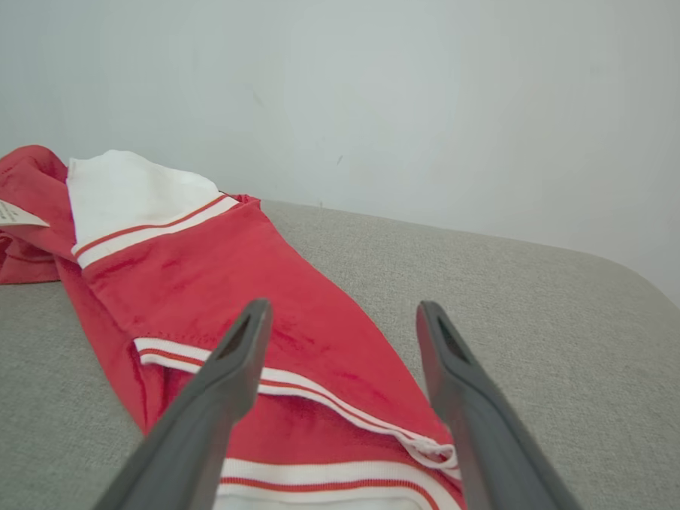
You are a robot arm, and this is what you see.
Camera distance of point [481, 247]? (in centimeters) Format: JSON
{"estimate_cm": 39.9}
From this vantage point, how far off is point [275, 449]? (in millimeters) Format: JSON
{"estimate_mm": 168}
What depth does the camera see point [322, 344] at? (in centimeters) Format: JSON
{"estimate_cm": 20.5}
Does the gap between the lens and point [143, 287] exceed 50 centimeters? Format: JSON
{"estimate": false}
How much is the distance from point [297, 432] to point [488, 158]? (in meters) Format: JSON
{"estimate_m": 0.571}
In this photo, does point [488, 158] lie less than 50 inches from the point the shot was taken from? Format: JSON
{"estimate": true}
